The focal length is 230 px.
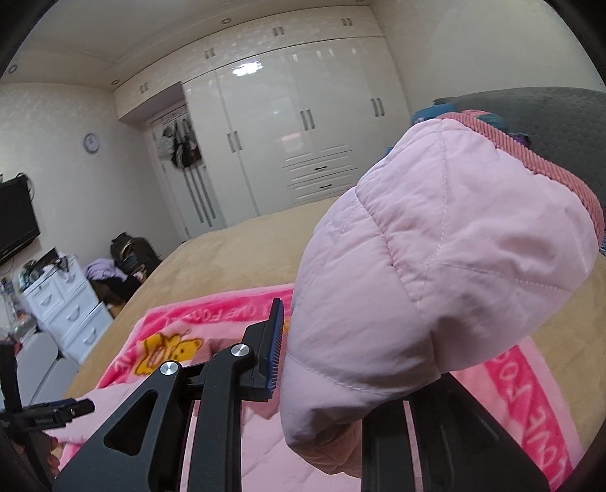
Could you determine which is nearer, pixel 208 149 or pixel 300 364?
pixel 300 364

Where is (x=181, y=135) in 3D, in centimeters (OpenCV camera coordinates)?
(-163.5, -154.9, 259.3)

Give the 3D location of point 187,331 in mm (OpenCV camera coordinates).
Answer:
(-332, 242, 591)

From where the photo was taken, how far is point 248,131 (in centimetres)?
217.5

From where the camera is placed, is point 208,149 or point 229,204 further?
point 229,204

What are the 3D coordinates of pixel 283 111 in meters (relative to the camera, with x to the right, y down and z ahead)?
(-0.179, -1.418, 2.106)

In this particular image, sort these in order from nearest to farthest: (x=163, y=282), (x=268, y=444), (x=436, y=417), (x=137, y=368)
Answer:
(x=436, y=417) → (x=268, y=444) → (x=137, y=368) → (x=163, y=282)

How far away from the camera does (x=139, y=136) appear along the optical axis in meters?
2.416

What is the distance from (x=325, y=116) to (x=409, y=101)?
1.023m

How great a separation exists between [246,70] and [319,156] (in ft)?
4.140

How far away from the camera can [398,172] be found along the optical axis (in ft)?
0.288

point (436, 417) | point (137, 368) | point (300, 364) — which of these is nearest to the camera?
point (436, 417)

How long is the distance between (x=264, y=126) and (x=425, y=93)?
5.605 feet

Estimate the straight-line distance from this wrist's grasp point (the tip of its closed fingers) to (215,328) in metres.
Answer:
0.548

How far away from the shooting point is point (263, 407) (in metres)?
0.322

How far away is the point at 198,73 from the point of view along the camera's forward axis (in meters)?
1.830

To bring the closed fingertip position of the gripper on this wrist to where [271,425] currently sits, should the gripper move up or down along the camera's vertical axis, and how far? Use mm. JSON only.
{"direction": "down", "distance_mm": 245}

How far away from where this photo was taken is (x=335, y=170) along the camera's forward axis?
2.393 m

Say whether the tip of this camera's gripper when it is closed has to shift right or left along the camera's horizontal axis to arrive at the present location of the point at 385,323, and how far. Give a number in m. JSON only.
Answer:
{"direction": "right", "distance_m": 0.023}

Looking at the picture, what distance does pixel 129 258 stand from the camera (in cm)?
175.1

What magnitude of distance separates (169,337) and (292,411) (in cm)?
67.3

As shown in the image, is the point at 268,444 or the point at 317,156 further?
the point at 317,156

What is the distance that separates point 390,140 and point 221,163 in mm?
1879

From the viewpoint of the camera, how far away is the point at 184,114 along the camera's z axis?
2.486 meters

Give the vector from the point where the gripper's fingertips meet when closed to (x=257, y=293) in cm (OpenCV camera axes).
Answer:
(-13.6, 10.1, 56.9)

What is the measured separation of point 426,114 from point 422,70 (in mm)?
1389

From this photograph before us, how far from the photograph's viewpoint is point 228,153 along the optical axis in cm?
225.9
